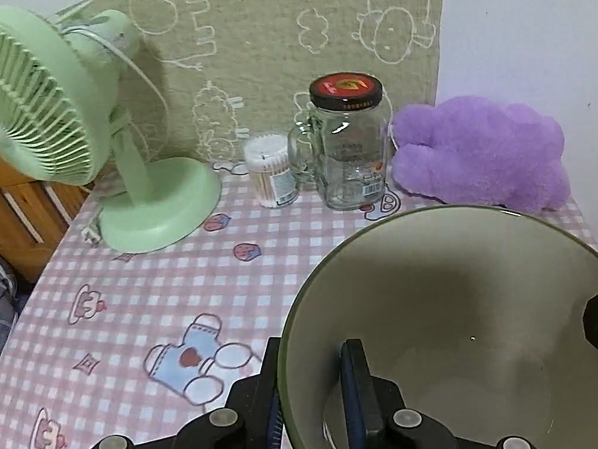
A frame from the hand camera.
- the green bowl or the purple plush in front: the green bowl
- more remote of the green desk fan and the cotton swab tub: the cotton swab tub
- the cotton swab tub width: 0.04 metres
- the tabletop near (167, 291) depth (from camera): 0.36 metres
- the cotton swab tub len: 0.09 metres
